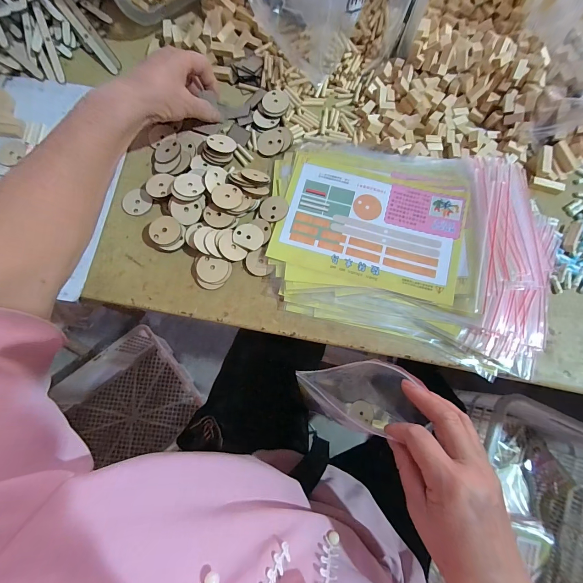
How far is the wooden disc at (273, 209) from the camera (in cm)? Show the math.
Endpoints: (258, 209), (288, 209)
Actual size ≈ 3.6 cm
Size in the image = 288 − 258 = 30 px
Focal length ≈ 300 px
Distance = focal length × actual size / size in the image = 300 × 3.6 / 30 = 36.0 cm
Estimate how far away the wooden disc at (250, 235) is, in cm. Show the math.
Endpoints: (232, 237), (264, 237)
Actual size ≈ 3.8 cm
Size in the image = 264 − 232 = 32 px
Distance = focal length × actual size / size in the image = 300 × 3.8 / 32 = 35.6 cm
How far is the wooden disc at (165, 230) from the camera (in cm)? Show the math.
Endpoints: (148, 230), (182, 230)
Actual size ≈ 3.9 cm
Size in the image = 182 − 148 = 34 px
Distance = focal length × actual size / size in the image = 300 × 3.9 / 34 = 34.4 cm
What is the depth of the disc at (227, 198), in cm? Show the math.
Endpoints: (210, 196), (243, 196)
Actual size ≈ 3.8 cm
Size in the image = 243 − 210 = 33 px
Distance = focal length × actual size / size in the image = 300 × 3.8 / 33 = 34.5 cm
